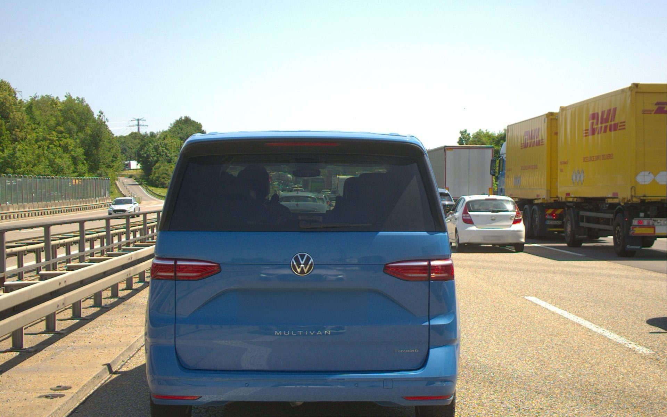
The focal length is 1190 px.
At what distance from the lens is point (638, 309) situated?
51.5 ft

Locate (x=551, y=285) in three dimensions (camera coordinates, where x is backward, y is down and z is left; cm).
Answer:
(-1967, 133, -363)

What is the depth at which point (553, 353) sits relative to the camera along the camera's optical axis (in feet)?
37.0

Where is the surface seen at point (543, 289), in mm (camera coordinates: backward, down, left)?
(-18943, 1344, -3379)

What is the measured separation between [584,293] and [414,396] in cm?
1197

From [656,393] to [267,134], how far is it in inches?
156

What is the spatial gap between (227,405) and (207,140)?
161 cm

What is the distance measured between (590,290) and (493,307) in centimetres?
343

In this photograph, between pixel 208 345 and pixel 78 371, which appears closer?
pixel 208 345

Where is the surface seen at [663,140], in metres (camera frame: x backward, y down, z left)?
(-27.48, -1.47, -7.65)

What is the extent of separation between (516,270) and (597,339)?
434 inches

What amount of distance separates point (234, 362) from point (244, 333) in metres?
0.17

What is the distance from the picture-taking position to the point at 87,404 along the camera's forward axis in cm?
838

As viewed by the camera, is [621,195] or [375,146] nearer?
[375,146]

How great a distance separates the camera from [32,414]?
767 cm

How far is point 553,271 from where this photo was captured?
921 inches

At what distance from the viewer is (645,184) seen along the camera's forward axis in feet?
90.1

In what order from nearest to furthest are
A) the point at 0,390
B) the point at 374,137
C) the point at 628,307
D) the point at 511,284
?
the point at 374,137, the point at 0,390, the point at 628,307, the point at 511,284

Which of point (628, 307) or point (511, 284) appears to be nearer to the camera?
point (628, 307)

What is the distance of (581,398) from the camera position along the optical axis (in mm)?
8858

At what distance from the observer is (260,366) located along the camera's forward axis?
6.71m

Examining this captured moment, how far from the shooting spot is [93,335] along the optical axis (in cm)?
1184

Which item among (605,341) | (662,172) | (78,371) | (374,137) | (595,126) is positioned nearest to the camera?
(374,137)
